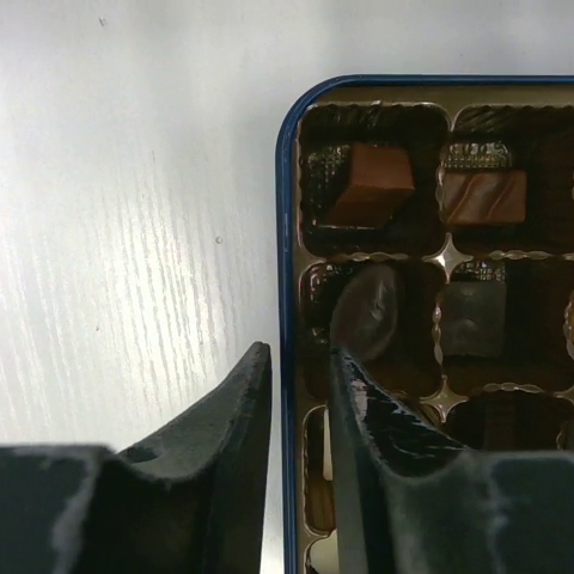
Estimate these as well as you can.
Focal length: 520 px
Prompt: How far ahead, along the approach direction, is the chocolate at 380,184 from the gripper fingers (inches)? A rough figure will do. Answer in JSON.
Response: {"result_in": 2}

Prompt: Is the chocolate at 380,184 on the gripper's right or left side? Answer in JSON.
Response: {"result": "right"}

